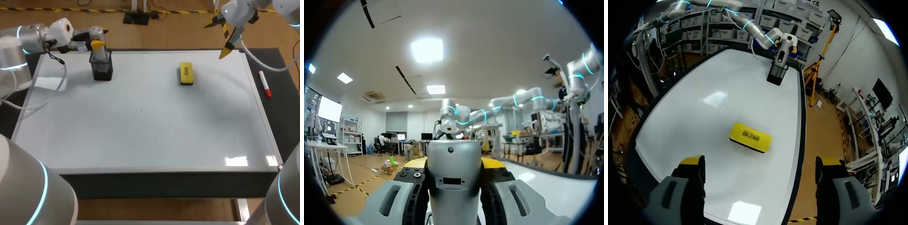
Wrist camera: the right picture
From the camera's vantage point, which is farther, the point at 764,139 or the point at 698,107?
the point at 698,107

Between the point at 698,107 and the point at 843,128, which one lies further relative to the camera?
the point at 843,128

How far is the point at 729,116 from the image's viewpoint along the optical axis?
30.6cm

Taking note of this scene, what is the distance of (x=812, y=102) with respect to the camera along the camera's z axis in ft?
5.43

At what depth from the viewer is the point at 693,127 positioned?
252mm

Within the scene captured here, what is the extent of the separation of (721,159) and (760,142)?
0.378 ft

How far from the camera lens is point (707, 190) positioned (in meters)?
0.17

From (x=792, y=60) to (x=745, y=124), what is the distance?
1846 mm

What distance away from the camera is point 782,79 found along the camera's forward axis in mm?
459

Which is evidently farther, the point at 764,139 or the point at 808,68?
the point at 808,68

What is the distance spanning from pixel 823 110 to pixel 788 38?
6.039 feet

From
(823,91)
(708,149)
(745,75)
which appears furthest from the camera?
(823,91)

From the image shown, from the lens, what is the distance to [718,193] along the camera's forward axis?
0.555 ft

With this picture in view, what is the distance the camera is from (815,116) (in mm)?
1582

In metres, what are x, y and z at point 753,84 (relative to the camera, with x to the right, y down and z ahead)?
(-0.031, -0.134, 0.425)

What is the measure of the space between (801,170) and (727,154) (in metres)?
0.23

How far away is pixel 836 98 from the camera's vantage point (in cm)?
225.9

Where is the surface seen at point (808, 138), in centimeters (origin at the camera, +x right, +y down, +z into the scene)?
(67.8, 34.7, 126.9)

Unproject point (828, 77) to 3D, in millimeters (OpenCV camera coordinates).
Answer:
(1766, -982, 2003)

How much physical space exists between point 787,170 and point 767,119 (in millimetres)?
179

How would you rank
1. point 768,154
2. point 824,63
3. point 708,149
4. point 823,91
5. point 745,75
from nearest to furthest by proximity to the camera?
point 708,149 → point 768,154 → point 745,75 → point 824,63 → point 823,91

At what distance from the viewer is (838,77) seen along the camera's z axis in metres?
1.87

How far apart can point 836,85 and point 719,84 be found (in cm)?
290.6
